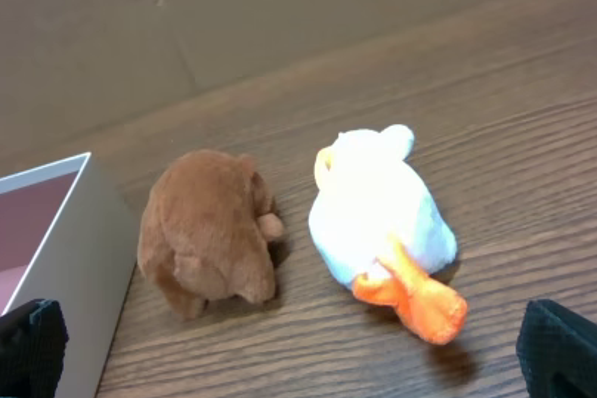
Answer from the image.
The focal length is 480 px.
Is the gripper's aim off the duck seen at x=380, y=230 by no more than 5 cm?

No

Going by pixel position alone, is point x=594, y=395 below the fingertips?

Yes.

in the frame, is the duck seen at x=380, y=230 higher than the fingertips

Yes.

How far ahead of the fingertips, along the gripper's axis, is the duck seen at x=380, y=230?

The approach-axis offset between the TCP and the duck seen at x=380, y=230 is 149 mm.

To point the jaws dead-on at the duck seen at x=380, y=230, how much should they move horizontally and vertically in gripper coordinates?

To line the gripper up with the duck seen at x=380, y=230 in its own frame, it should move 51 mm right and 76 mm down.

